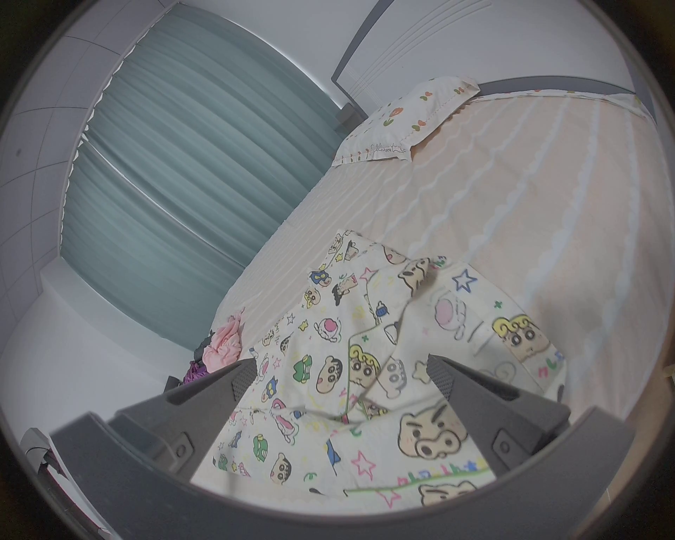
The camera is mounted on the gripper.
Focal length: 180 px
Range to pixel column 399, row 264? 8.7 inches
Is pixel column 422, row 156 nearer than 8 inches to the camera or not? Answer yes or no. No
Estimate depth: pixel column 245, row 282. 41.8 inches
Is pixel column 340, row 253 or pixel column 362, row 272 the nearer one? Pixel column 362, row 272
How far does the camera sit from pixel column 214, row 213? 53.9 inches
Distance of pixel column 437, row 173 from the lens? 11.5 inches
